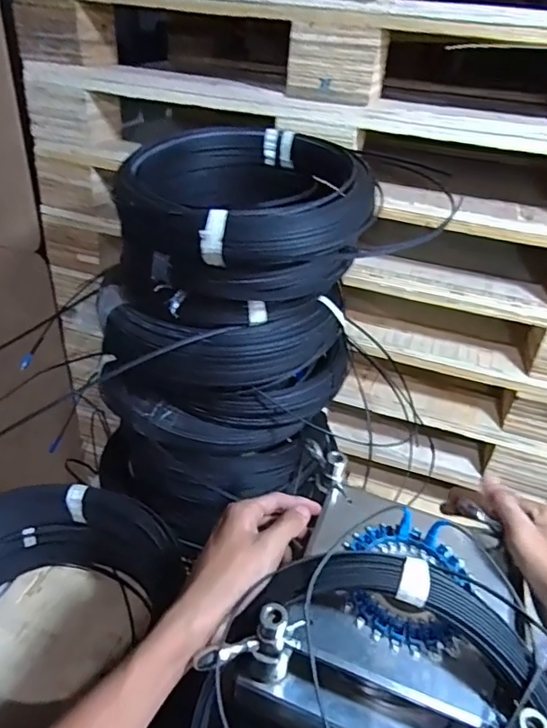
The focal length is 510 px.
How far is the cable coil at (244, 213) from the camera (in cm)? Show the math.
Edges: (112, 192), (376, 203)
Actual size ≈ 32.8 cm
Size in the image = √((376 − 112)² + (203 − 192)²) = 264 px
Depth = focal length × actual size / size in the image = 510 × 32.8 / 264 = 63.4 cm
